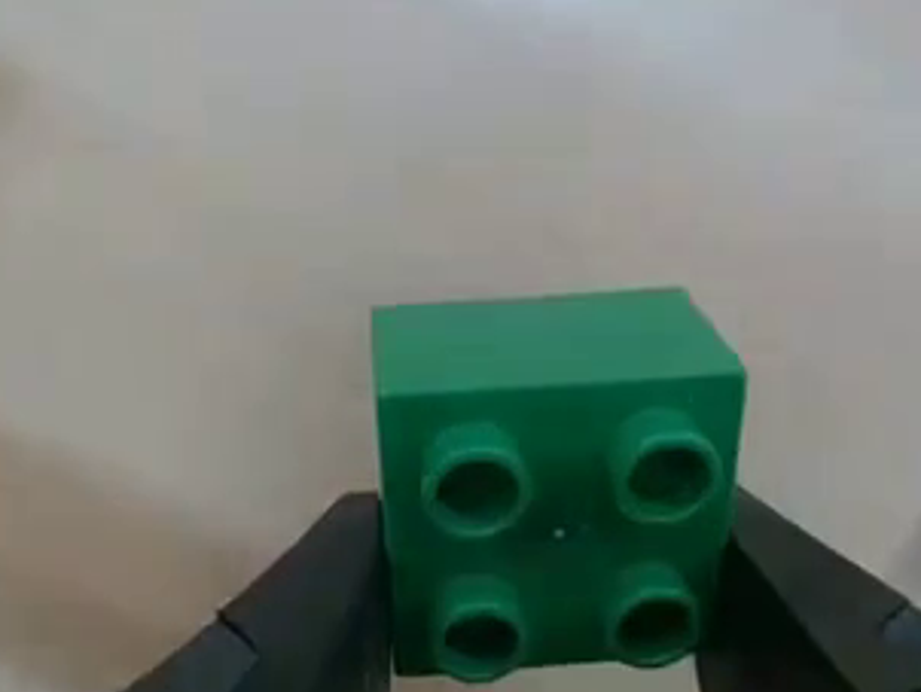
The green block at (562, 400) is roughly 2.9 cm across.
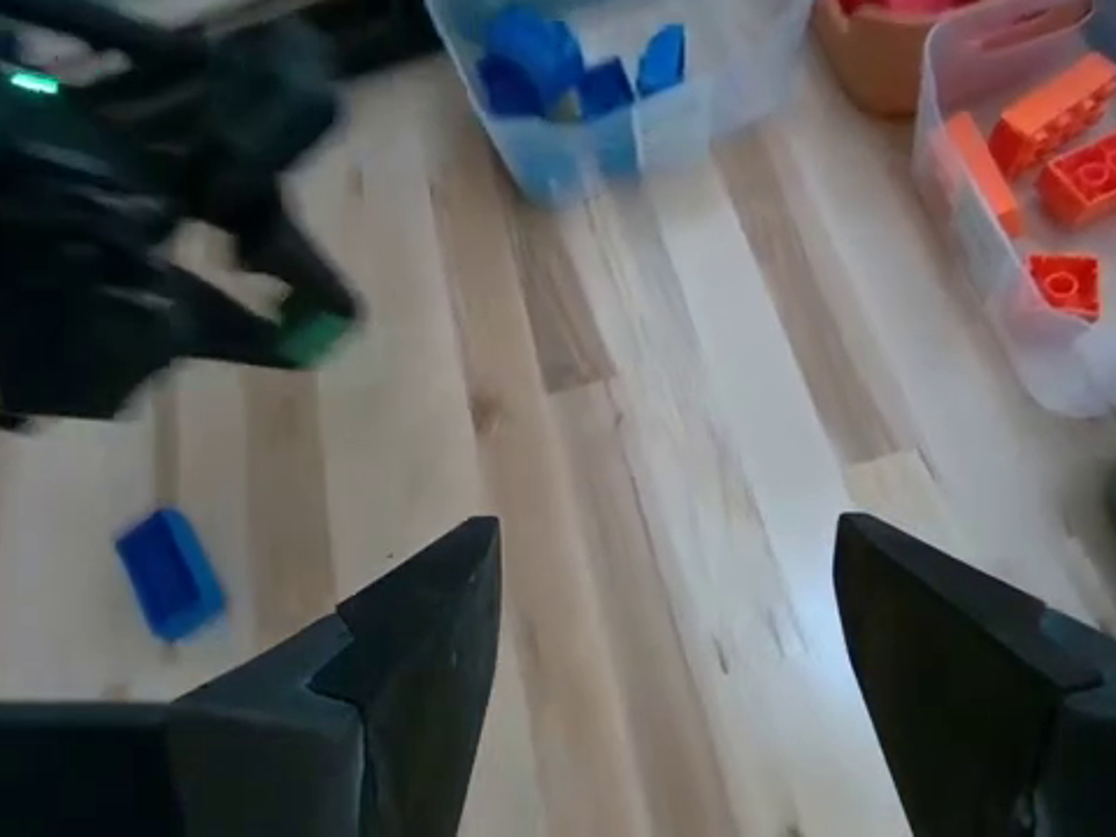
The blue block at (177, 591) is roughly 3.7 cm across.
